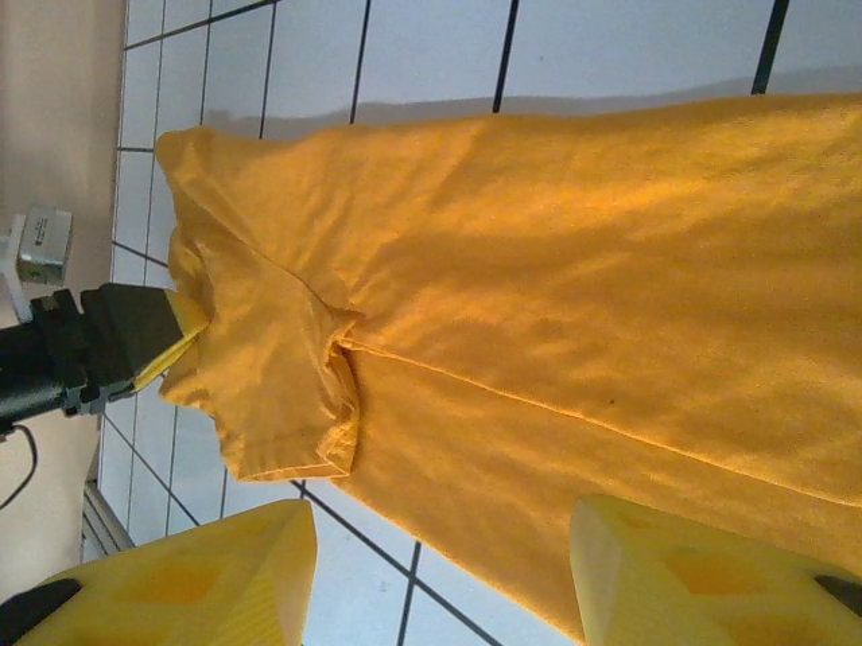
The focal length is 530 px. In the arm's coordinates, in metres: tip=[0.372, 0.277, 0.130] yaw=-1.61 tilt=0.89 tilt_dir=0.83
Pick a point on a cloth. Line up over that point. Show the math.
Cloth: pixel (492, 319)
Spot straight below the gripper: (670, 446)
Offset right in the picture ≈ -0.068 m
Offset up in the picture ≈ 0.046 m
Picture right, in the arm's axes = (cos(yaw), sin(yaw)) = (cos(-1.61), sin(-1.61)) = (-0.039, -0.999)
Picture up, in the arm's axes = (-sin(yaw), cos(yaw)) = (0.999, -0.039)
Move = offset right × picture right + offset up × picture up = -0.068 × (-0.039, -0.999) + 0.046 × (0.999, -0.039) = (0.049, 0.066) m
New position = tip + move = (0.372, 0.277) + (0.049, 0.066) = (0.421, 0.343) m
Distance to move = √(0.049² + 0.066²) = 0.082 m
Already lined up (within 0.02 m)? 0.082 ≥ 0.02, so no
